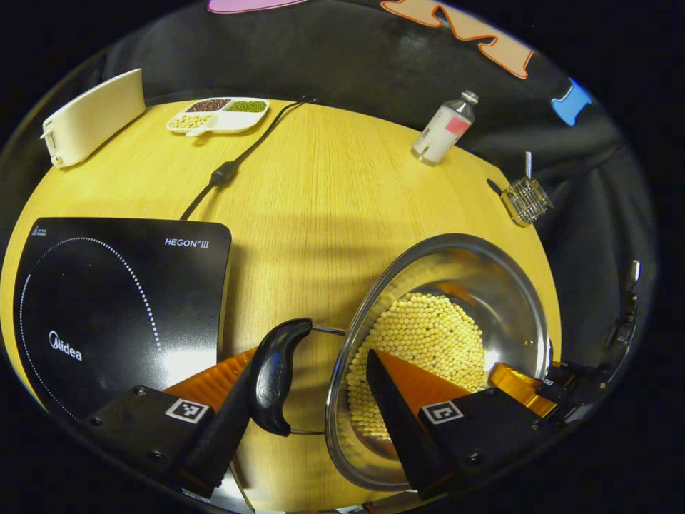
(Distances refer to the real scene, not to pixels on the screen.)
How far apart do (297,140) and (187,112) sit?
0.221 meters

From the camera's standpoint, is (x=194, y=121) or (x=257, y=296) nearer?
(x=257, y=296)

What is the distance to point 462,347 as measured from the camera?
0.629ft

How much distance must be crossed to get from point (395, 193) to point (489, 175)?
14.93 inches

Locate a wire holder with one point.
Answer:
(525, 200)

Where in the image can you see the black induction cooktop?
[117, 300]

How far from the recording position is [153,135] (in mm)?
224

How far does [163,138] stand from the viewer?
0.226 meters

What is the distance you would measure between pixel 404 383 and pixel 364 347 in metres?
0.068

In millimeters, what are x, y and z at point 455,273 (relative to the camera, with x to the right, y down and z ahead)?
(108, 17, 198)

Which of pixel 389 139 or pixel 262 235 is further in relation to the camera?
pixel 389 139

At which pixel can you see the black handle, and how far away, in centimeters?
(275, 374), 10.0 centimeters

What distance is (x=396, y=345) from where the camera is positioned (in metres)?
0.174

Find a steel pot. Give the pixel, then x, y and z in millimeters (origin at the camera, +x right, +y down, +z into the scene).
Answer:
(488, 286), at (153, 33, 201)

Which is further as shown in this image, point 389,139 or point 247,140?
point 389,139

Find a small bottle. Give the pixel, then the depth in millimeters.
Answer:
[445,128], 288 millimeters

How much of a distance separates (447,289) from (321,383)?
0.151m

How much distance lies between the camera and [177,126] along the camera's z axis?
22.7cm

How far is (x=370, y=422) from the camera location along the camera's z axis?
0.132 meters

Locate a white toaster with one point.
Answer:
(92, 118)

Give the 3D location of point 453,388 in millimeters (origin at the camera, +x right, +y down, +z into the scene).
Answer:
(60, 75, 89)

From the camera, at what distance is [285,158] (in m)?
0.266

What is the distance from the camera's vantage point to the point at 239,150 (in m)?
0.251
